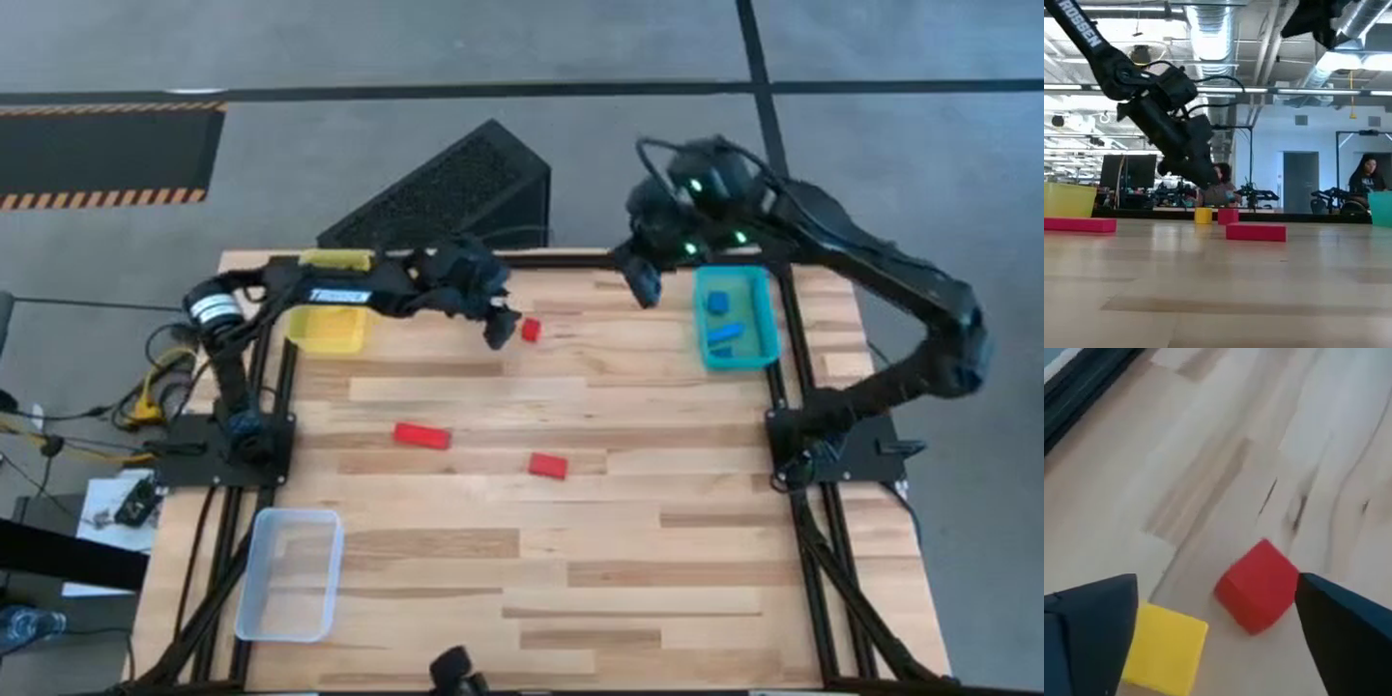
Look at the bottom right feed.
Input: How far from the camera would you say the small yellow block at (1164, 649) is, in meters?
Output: Depth: 0.127 m.
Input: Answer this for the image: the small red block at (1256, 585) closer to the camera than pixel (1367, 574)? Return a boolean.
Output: true
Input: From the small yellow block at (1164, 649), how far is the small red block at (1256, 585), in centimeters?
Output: ~5.2 cm
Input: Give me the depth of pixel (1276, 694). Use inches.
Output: It's 6.5 in away.
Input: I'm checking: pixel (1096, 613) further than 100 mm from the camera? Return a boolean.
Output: false
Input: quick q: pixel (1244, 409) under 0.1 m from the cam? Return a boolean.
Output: false
